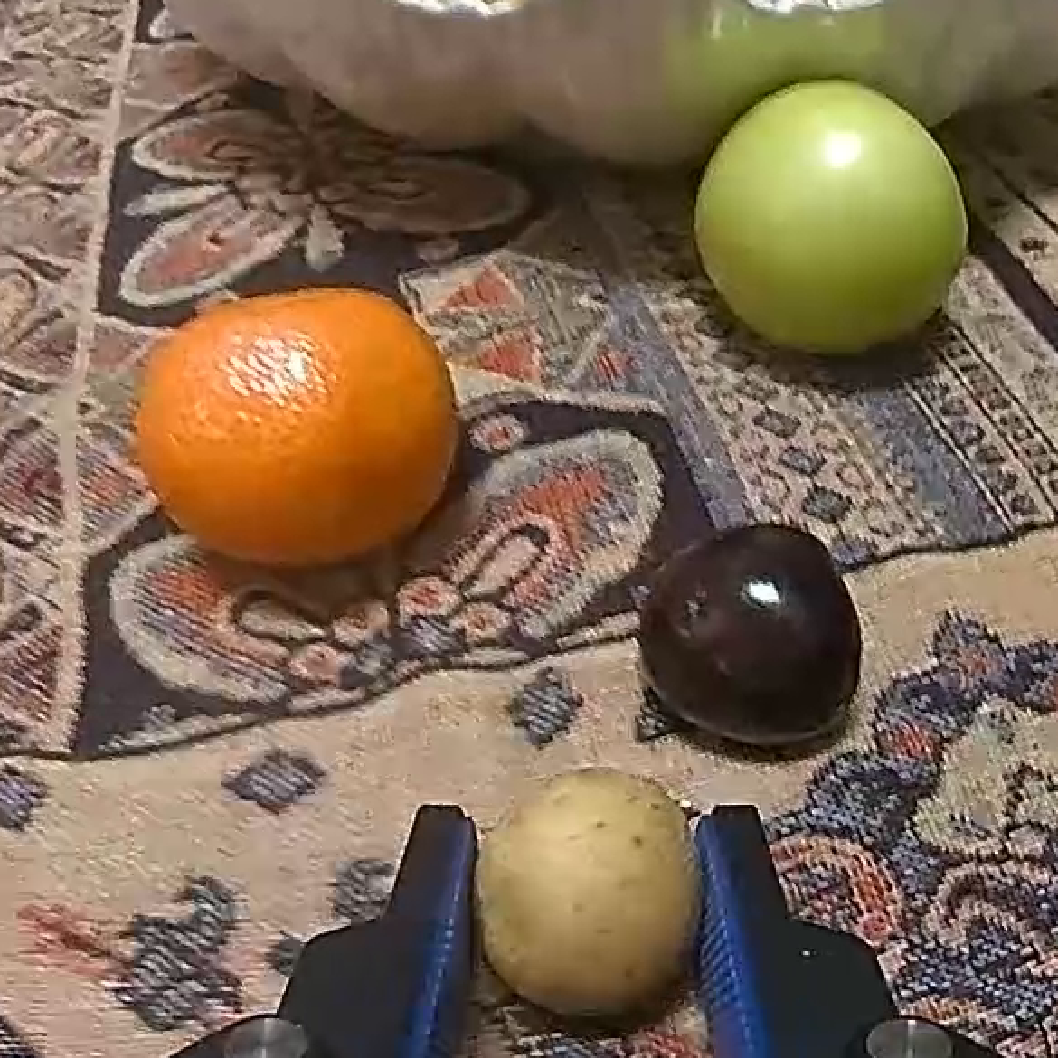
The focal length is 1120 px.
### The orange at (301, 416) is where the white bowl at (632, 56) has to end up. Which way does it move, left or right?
left

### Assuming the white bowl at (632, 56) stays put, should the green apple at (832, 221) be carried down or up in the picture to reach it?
up

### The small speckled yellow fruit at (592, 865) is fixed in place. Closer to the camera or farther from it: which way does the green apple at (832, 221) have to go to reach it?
closer

